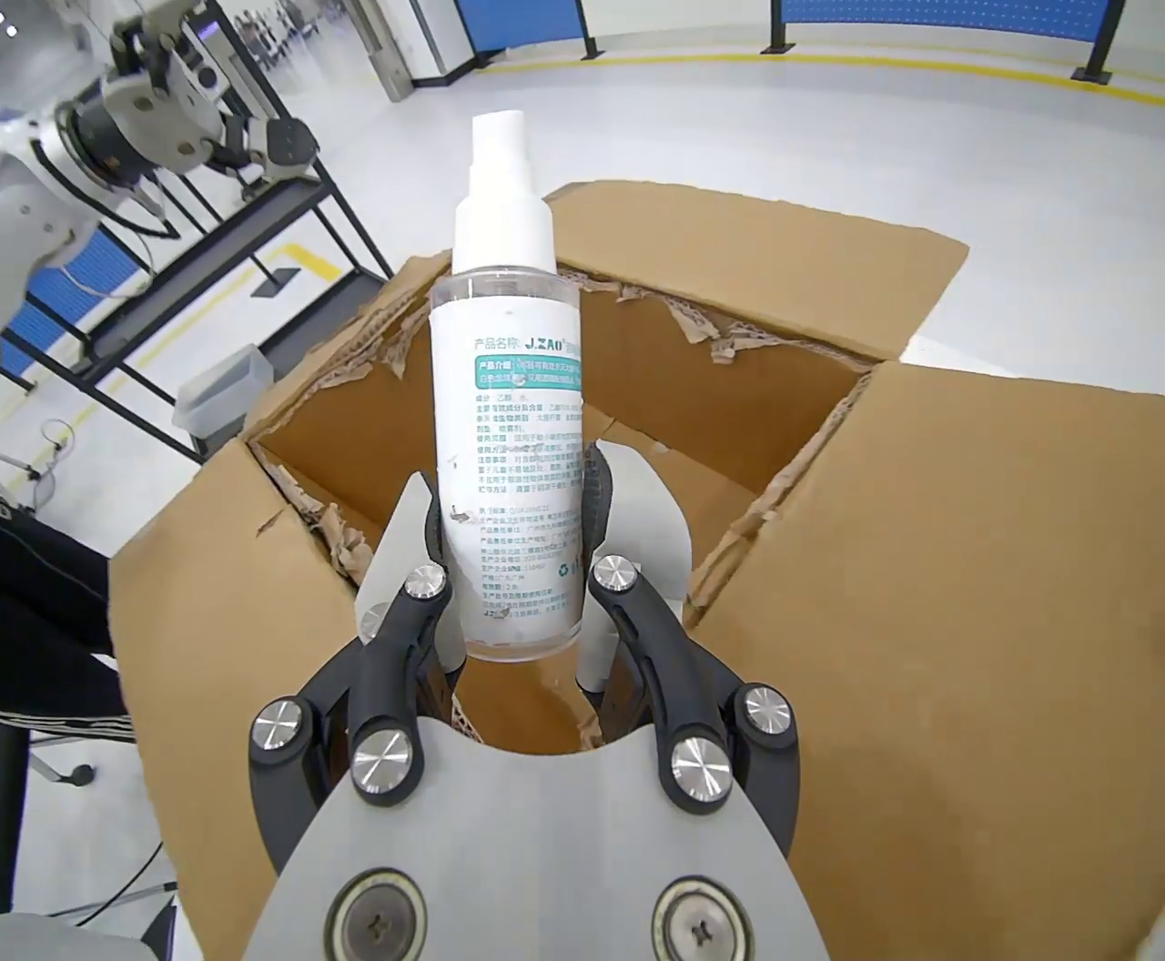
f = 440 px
the spray bottle camera depth (centimeters) = 10
the spray bottle grasp width (centimeters) = 3
approx. length of the spray bottle (centimeters) = 14
